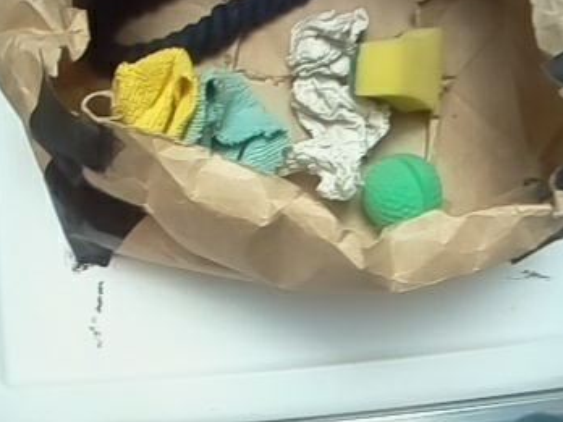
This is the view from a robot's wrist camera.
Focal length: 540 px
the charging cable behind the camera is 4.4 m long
**Question:** the depth at the green ball at column 402, row 189? Give it in meters. Return JSON.
**Answer:** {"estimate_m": 0.257}

**Question:** Distance of point column 455, row 262 relative to point column 42, row 70? Give it in meters. Return JSON.
**Answer:** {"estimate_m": 0.169}

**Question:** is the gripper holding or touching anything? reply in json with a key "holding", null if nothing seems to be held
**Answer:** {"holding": null}

**Question:** How far are the green ball at column 402, row 189 and the sponge at column 402, row 65 from each other? Give it in meters. Return JSON.
**Answer:** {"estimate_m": 0.063}

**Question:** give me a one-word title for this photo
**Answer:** clutter

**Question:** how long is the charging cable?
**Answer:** 4.4 m long

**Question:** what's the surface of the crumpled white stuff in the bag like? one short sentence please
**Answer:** it's covered in wrinkles and creases.

**Question:** Looking at this photo, what's the depth of the sponge at column 402, row 65? Give it in meters. Return JSON.
**Answer:** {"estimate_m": 0.270}

